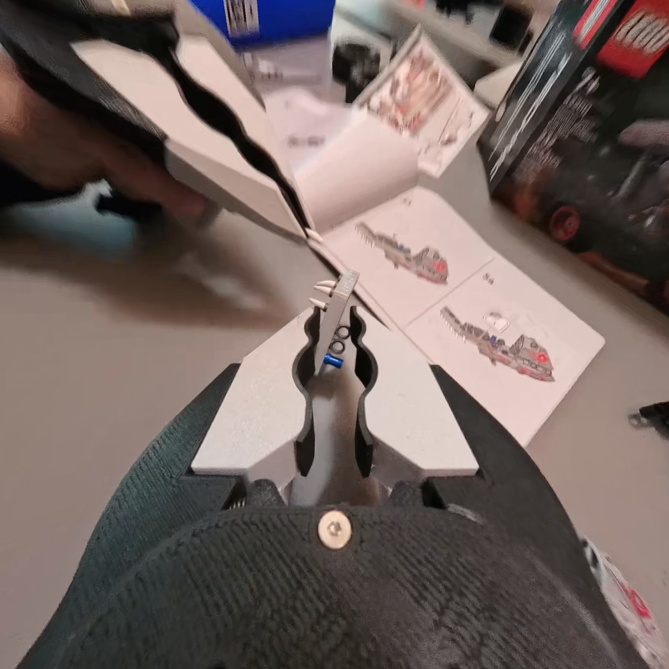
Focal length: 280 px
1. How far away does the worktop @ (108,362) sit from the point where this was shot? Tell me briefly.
Roughly 0.161 m.
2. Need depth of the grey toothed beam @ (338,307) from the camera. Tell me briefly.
It's 0.140 m away.
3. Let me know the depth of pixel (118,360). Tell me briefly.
About 0.162 m.
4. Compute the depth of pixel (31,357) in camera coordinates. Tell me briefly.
The depth is 0.157 m.
